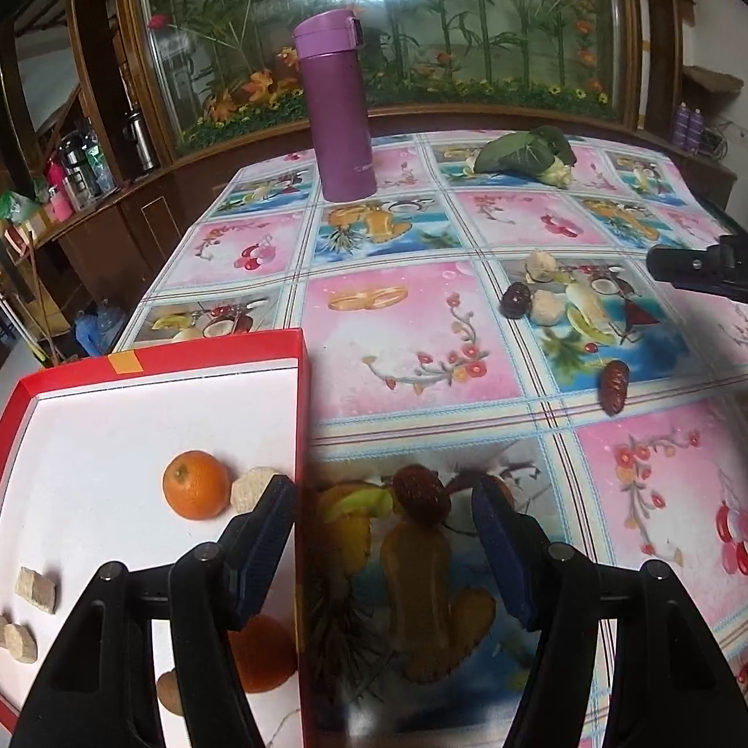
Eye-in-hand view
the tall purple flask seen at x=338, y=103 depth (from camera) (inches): 10.4
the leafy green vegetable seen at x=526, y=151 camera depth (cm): 34.0
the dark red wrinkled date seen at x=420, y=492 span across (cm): 2.0
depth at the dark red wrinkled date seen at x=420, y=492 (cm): 14.3
